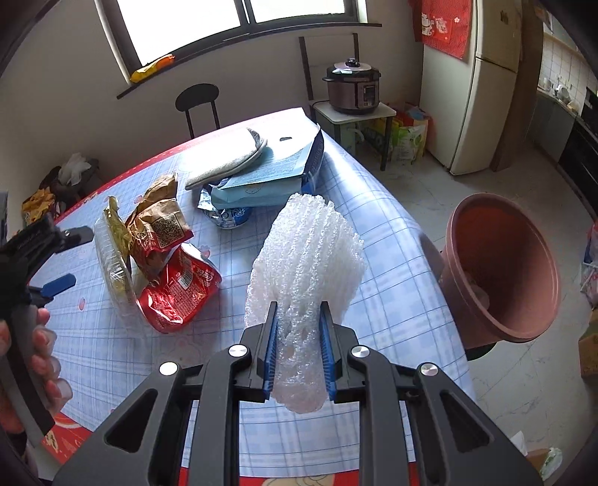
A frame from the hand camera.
1. What is the true 3D distance from the point at column 132, row 345 to the point at column 341, row 151?
16 in
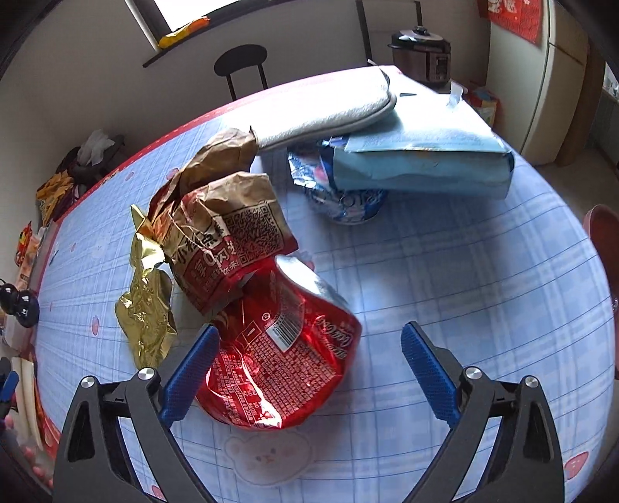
2. What is the true 3D distance from the point at column 317, row 129 to the point at column 239, row 387?
8 in
